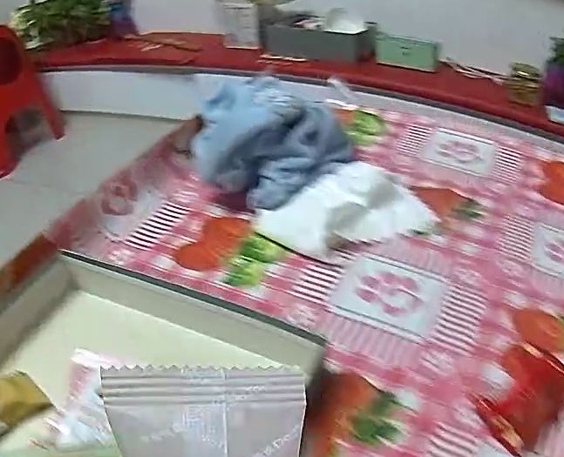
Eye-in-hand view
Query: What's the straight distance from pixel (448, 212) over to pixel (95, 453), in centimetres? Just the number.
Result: 35.8
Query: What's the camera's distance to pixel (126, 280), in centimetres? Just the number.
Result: 35.1
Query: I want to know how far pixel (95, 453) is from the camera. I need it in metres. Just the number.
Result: 0.206
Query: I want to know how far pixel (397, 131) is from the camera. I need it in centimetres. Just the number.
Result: 58.4
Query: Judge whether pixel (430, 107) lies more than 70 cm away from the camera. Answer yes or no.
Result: Yes
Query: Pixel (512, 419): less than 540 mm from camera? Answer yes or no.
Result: Yes
